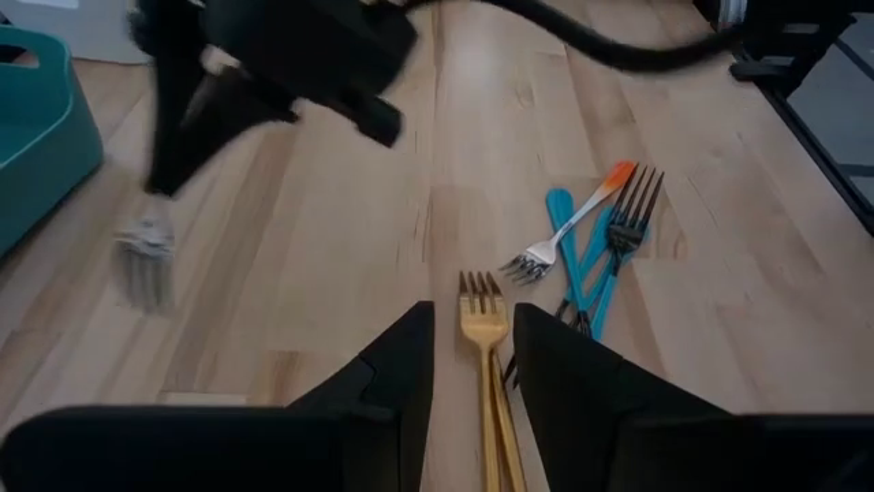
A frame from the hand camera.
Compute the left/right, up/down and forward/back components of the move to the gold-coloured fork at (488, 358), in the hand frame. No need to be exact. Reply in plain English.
The hand-frame displacement from the fingertips to the gold-coloured fork at (488, 358) is 2 cm to the right, 9 cm down and 11 cm forward.
